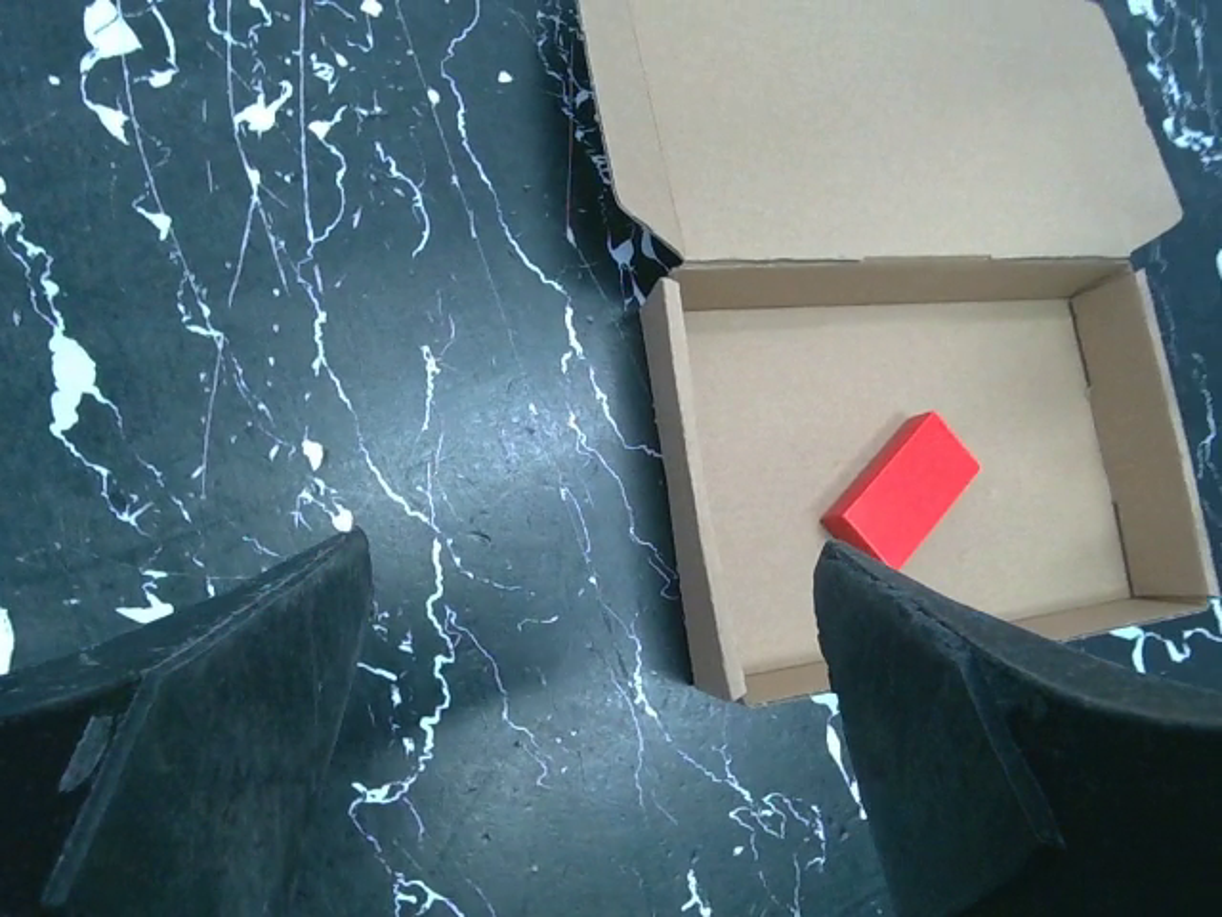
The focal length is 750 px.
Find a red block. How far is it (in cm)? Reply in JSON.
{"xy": [888, 511], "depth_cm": 25.9}
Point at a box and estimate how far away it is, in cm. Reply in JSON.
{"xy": [905, 191], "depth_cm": 26.7}
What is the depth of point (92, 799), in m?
0.068
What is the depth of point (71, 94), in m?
0.221
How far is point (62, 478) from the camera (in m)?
0.206
